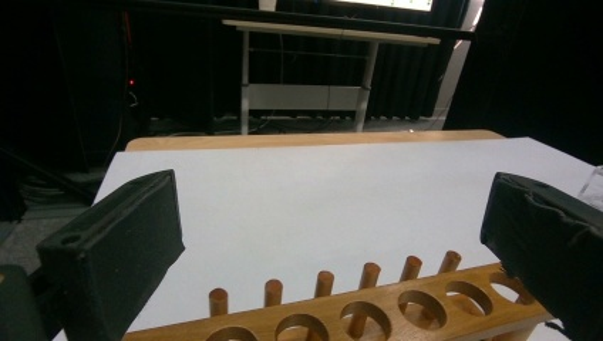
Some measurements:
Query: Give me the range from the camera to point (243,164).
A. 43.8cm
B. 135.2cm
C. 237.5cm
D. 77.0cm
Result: A.
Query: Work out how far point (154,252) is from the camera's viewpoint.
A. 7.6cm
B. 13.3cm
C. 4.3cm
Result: A.
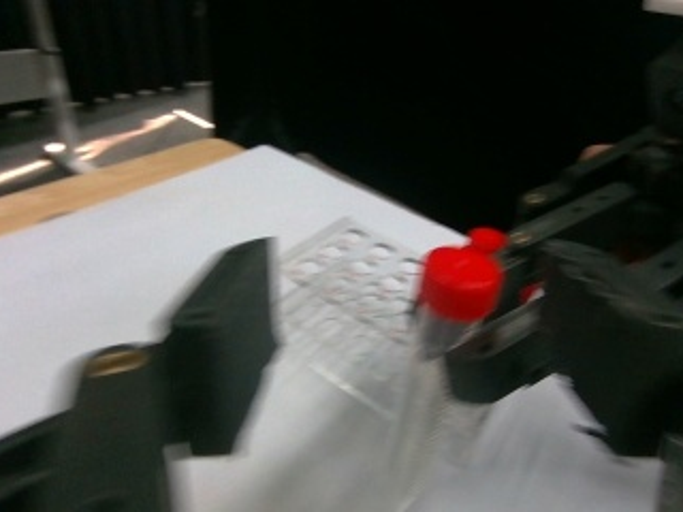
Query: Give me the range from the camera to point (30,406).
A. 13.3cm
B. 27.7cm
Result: B.
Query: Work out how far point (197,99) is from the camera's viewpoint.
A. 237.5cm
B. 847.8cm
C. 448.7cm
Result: A.
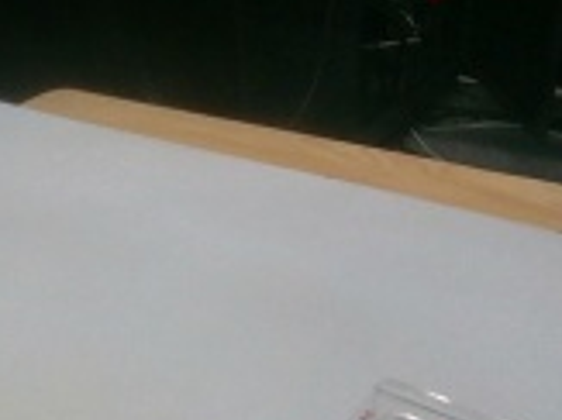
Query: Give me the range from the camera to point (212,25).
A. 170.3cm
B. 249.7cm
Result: A.
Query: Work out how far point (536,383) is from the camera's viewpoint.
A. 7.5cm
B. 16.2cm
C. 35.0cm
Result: C.
